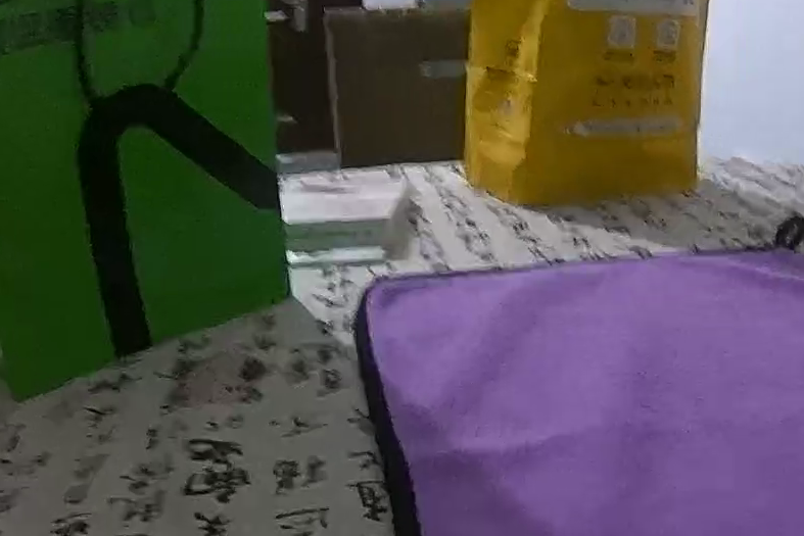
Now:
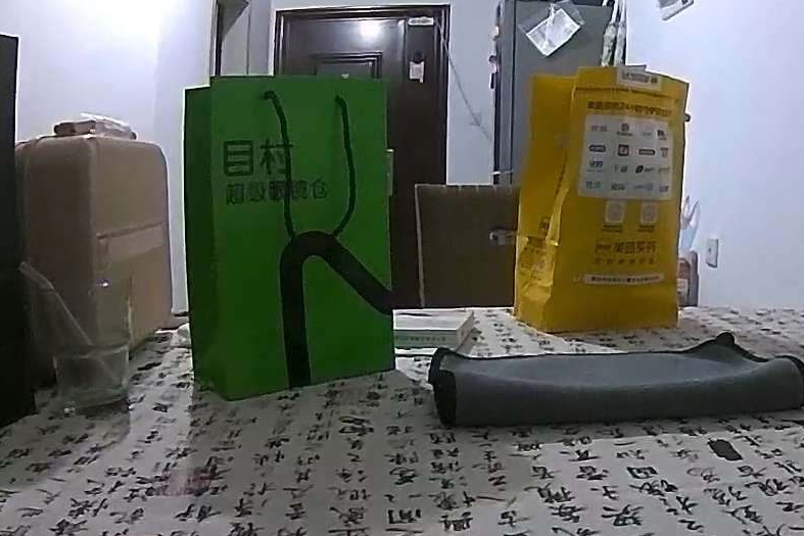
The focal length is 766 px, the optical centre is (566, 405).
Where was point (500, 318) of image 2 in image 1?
[446, 182]
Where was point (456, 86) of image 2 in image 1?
out of view
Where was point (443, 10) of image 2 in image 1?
out of view
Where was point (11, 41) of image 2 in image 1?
out of view
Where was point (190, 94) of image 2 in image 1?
out of view
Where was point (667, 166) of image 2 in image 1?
out of view
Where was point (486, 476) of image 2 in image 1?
out of view
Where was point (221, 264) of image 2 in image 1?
out of view
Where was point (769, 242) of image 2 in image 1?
[747, 74]
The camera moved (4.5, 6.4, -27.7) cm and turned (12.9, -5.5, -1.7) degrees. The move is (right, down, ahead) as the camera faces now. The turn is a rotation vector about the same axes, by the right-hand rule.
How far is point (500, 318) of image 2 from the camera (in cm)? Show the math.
Same point in image 1: (446, 182)
Lens distortion: too large to triangulate
Depth ≈ 95.8 cm
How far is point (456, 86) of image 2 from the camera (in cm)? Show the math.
Same point in image 1: out of view, so can't triangulate
Depth ≈ 467.9 cm
